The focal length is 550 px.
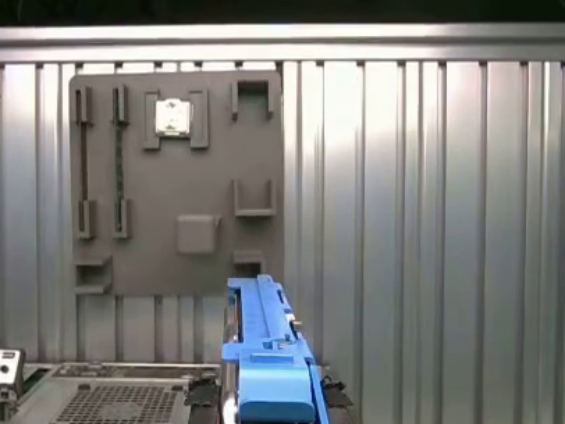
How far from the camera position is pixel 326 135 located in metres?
0.548

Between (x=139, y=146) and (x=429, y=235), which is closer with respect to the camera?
(x=139, y=146)

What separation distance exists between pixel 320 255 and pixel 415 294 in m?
0.101

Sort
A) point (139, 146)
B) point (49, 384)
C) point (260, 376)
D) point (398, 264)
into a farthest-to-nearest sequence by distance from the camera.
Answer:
point (398, 264) → point (139, 146) → point (49, 384) → point (260, 376)

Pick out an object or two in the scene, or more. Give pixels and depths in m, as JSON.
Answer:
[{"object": "ribbed metal table", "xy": [475, 224], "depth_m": 0.563}, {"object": "grey fixture plate", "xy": [174, 185], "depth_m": 0.530}, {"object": "disk", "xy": [267, 387], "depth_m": 0.124}]

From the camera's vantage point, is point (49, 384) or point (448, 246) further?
point (448, 246)

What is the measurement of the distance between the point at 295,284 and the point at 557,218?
26.5 cm

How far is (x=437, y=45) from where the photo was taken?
1.823 ft

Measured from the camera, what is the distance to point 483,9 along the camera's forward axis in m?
1.405

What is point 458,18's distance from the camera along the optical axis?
1.401m

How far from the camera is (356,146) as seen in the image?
551mm

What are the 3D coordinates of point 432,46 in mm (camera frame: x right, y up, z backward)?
(146, 163, -555)

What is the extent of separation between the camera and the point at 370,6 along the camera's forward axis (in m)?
1.376

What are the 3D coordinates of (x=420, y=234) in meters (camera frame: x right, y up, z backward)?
(0.135, -0.022, -0.559)

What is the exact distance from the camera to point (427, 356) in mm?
564

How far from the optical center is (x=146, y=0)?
1.328 m

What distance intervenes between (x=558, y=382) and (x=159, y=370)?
39.5cm

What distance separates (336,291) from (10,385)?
306 millimetres
